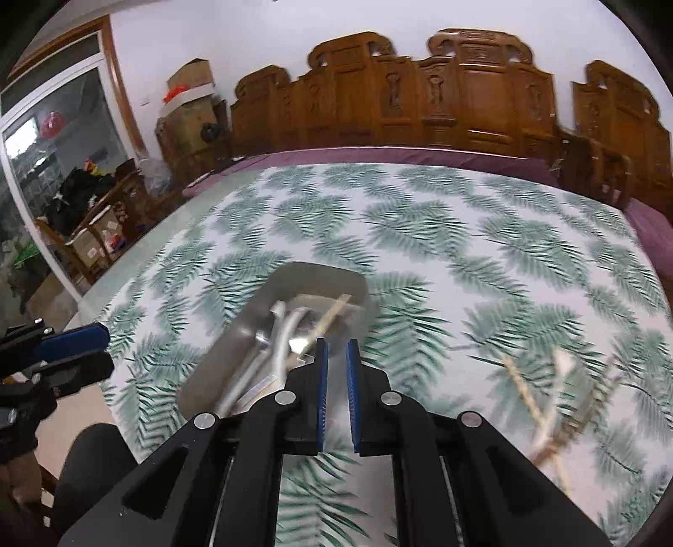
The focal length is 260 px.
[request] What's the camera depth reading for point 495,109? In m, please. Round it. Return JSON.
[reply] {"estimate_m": 0.81}
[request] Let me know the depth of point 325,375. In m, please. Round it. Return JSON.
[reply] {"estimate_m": 0.10}
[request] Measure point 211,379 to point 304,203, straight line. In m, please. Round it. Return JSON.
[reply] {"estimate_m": 0.42}
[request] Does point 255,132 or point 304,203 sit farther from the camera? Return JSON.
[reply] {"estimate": "point 255,132"}
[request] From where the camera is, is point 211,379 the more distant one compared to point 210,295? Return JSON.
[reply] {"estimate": false}
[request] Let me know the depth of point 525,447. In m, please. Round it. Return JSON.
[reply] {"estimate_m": 0.14}
